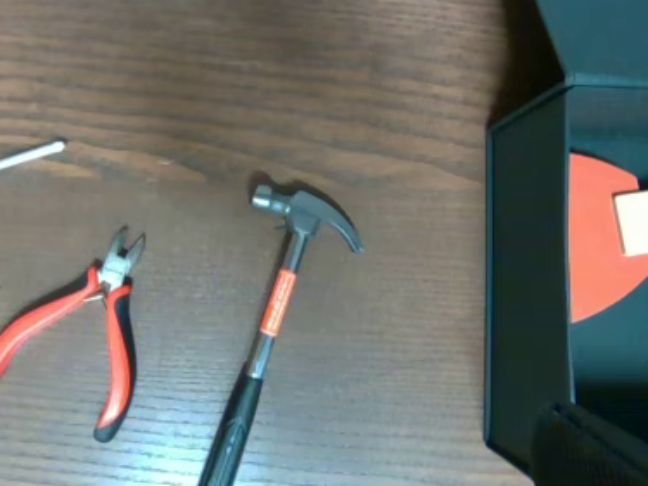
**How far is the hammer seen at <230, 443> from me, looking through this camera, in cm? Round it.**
30 centimeters.

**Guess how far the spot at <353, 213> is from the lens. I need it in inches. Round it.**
13 inches.

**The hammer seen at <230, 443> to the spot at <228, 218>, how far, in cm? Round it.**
12 centimeters.

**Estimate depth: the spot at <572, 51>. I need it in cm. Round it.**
27 centimeters.

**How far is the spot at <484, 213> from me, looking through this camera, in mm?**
335 millimeters.

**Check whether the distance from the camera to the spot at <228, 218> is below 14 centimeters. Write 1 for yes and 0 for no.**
0

